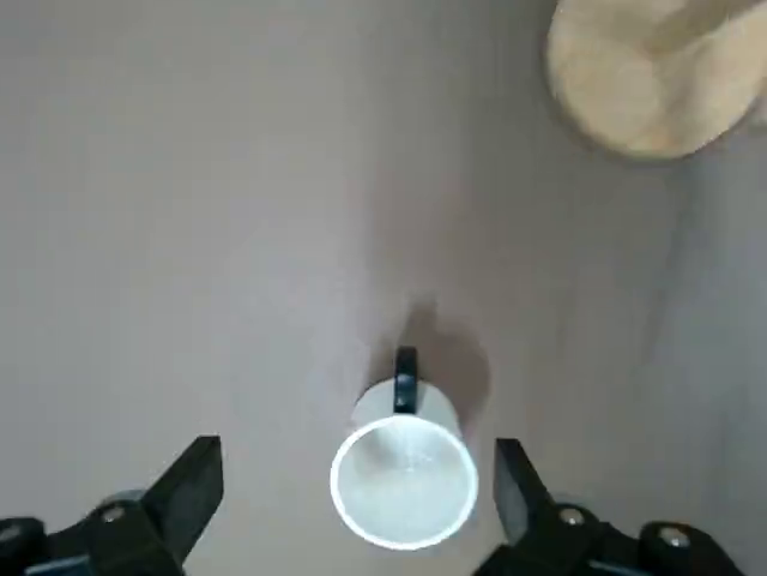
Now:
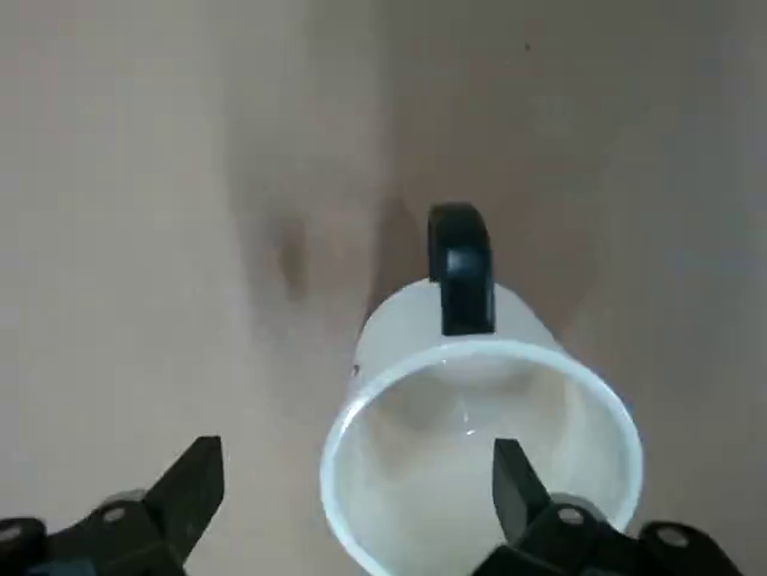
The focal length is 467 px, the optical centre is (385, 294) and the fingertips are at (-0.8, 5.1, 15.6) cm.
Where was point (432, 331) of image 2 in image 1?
[388, 409]
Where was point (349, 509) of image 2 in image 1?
[345, 497]
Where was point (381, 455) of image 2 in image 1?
[362, 469]
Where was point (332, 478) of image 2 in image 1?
[336, 479]
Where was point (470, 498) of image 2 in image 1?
[409, 497]
